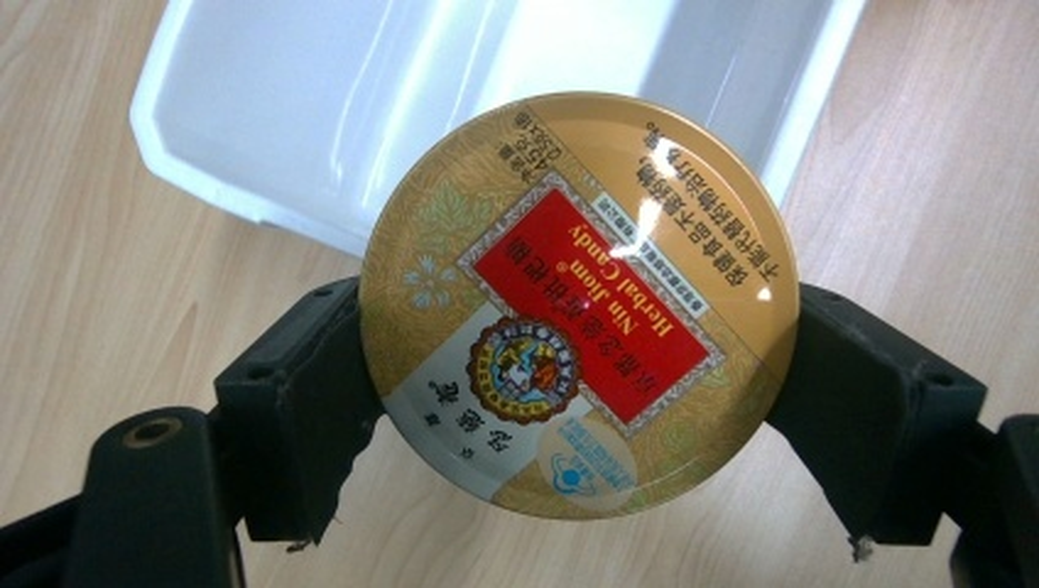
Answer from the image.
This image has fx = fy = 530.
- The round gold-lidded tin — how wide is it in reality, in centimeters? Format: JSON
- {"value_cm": 6.8}
